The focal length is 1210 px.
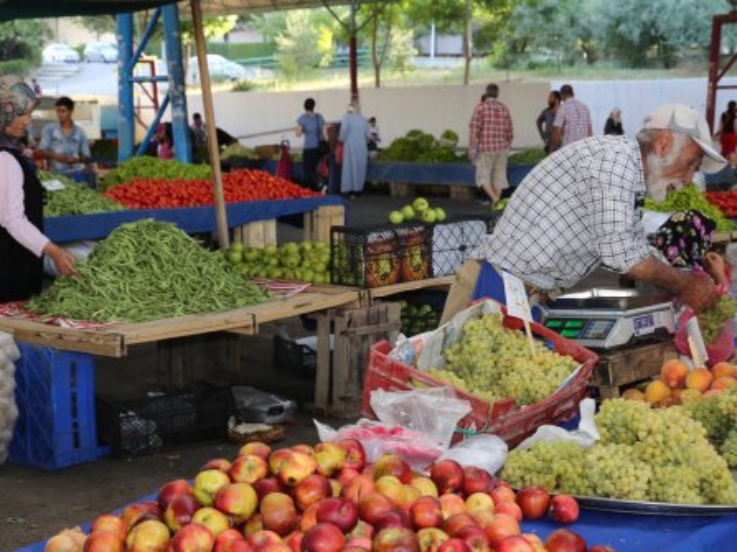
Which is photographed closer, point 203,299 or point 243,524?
point 243,524

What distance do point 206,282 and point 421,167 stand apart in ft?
49.9

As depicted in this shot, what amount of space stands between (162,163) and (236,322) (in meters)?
6.94

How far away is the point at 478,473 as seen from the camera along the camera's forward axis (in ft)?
9.39

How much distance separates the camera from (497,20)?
35.6m

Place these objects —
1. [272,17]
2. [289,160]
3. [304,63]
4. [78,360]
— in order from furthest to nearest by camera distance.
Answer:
[272,17] > [304,63] > [289,160] > [78,360]

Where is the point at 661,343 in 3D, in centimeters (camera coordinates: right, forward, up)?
(106, 434, -24)

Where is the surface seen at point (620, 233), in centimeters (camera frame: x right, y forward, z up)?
(84, 401, 14)

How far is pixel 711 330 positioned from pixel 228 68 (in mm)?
47098

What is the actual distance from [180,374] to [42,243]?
2.02 meters

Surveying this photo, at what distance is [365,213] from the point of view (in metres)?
18.7

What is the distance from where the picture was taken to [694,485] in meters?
2.89

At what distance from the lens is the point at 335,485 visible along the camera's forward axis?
2.76 m

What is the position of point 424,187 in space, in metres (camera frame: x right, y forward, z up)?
(1.02, 22.07, 1.62)

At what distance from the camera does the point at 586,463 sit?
293cm

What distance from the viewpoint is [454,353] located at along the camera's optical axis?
3.84 metres

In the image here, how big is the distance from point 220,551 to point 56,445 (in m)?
3.56

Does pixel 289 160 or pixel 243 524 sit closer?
pixel 243 524

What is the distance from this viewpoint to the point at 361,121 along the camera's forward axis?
21162 mm

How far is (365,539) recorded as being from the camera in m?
2.45

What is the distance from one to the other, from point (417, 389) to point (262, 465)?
73 cm

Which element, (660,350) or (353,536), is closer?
(353,536)

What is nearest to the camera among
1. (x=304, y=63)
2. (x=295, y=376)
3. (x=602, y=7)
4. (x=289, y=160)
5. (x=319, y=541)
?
(x=319, y=541)
